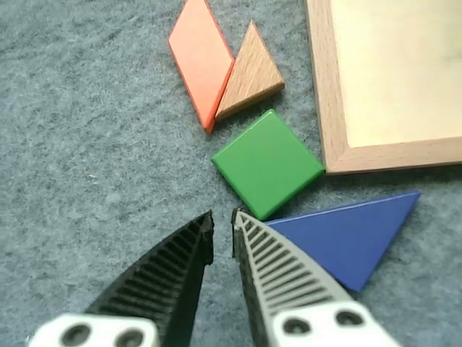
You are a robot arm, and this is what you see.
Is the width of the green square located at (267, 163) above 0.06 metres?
no
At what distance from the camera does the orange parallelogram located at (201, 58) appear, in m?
around 0.15 metres
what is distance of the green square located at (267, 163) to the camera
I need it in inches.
around 5 inches
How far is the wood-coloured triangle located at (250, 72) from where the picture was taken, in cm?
around 15 centimetres
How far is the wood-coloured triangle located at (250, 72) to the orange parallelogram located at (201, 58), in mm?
around 25 millimetres
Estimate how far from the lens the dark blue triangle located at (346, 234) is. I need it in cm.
around 13 centimetres
